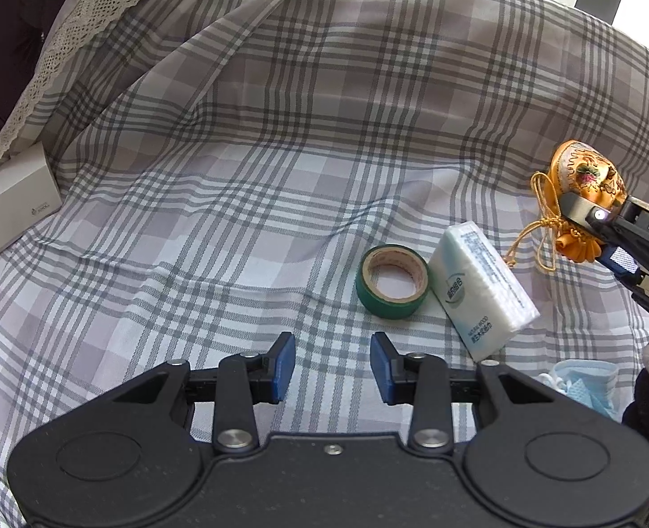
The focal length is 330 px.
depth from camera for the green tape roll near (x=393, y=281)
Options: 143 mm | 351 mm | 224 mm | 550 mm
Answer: 224 mm
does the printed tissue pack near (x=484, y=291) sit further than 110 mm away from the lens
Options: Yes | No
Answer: Yes
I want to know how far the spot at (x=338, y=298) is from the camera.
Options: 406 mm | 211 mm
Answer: 211 mm
